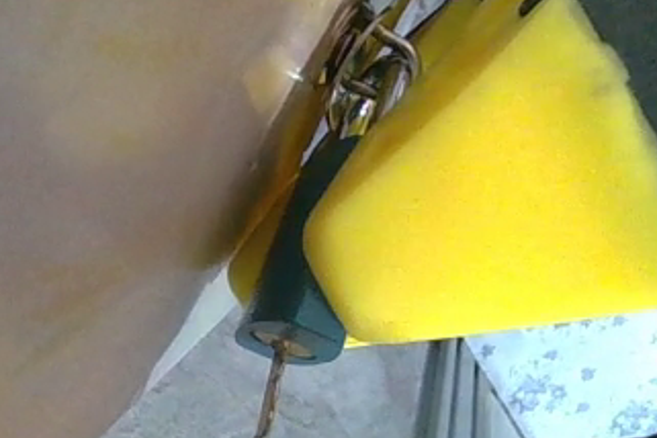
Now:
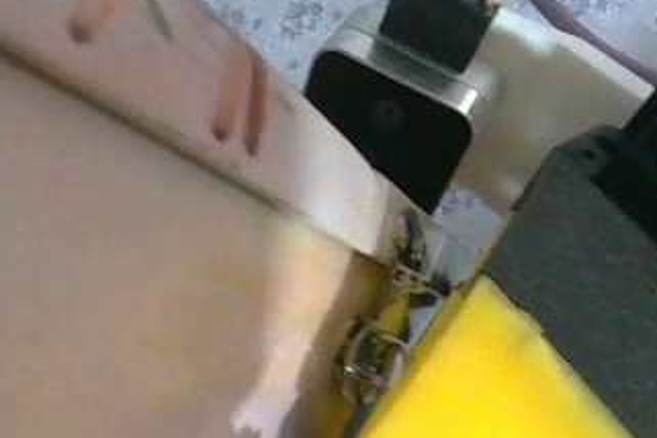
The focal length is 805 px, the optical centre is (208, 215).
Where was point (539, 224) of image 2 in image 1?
moved
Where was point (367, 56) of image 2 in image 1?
out of view
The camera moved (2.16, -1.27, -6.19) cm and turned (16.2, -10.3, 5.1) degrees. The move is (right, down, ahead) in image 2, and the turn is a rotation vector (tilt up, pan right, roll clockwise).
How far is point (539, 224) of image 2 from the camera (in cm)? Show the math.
Match in image 1: it moved, so can't triangulate
Depth by eye ≈ 11.8 cm
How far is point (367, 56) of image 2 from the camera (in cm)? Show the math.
Match in image 1: out of view, so can't triangulate
Depth by eye ≈ 17.2 cm
